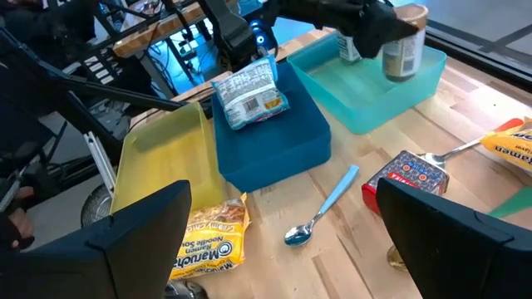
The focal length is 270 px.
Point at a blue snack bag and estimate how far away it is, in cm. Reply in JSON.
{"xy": [253, 100], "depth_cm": 54.3}
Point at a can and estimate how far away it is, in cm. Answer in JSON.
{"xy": [409, 169], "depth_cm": 33.9}
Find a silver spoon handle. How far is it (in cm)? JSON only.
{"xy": [445, 156], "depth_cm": 38.1}
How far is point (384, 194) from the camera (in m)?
0.113
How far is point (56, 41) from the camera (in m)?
1.519
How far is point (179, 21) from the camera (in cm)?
135.6
